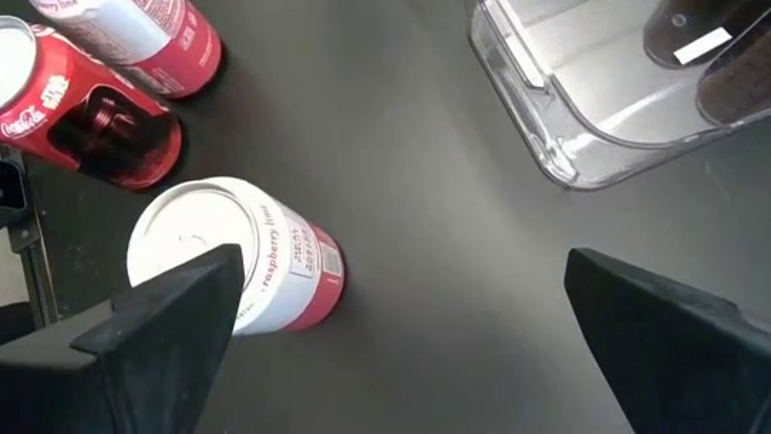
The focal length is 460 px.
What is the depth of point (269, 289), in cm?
17.7
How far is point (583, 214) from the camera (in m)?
0.268
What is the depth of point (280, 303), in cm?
18.9
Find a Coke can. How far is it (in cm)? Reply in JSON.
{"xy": [40, 97], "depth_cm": 22.1}
